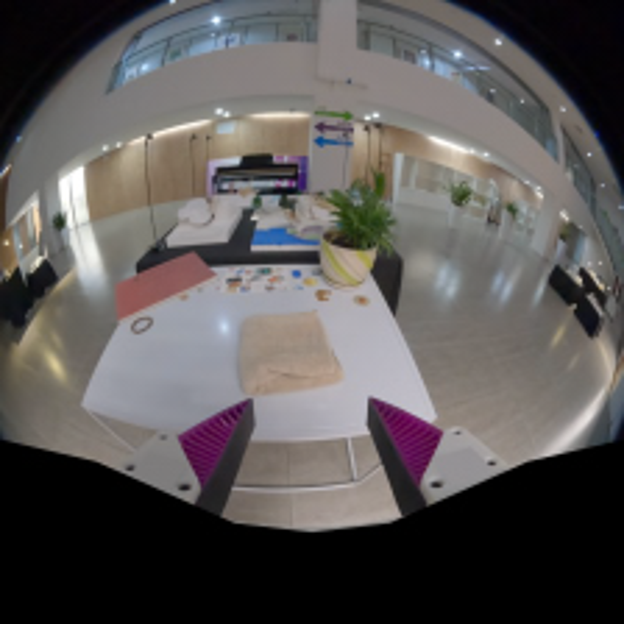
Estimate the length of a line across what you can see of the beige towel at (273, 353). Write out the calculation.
True size ≈ 19.9 cm
Opposite edges: (239, 356), (331, 350)
Size in the image = sqrt((331 - 239)^2 + (356 - 350)^2) = 92 px
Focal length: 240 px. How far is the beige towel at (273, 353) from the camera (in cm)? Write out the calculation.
Depth = focal length * true size / size in the image = 240 * 19.9 / 92 = 51.9 cm
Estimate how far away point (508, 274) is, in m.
2.959
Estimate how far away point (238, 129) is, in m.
4.153
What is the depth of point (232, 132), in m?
4.177
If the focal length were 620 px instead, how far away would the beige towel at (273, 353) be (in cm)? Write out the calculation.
Depth = focal length * true size / size in the image = 620 * 19.9 / 92 = 134.1 cm
